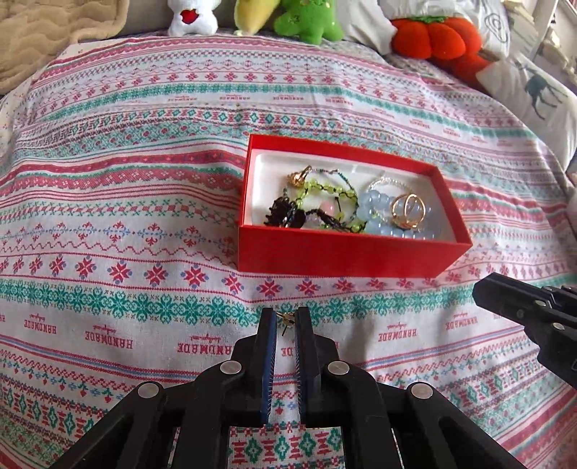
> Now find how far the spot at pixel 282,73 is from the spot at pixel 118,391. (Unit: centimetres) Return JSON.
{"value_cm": 41.4}
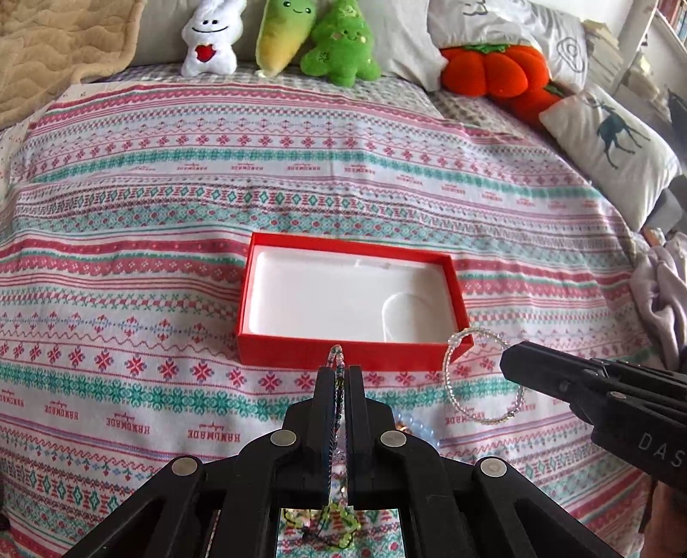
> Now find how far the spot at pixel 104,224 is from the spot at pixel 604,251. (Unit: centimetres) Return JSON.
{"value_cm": 72.5}
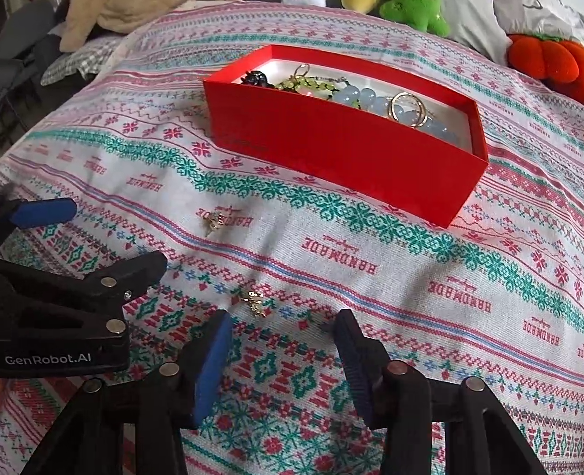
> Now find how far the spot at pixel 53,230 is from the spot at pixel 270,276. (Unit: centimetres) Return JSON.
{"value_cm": 18.6}
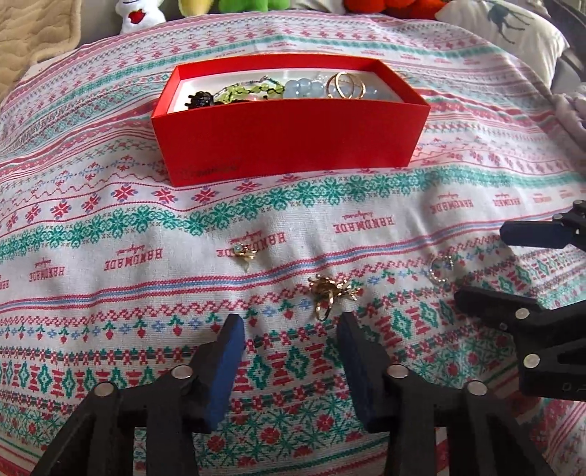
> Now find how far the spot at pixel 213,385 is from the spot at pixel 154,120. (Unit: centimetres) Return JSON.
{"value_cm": 13.7}
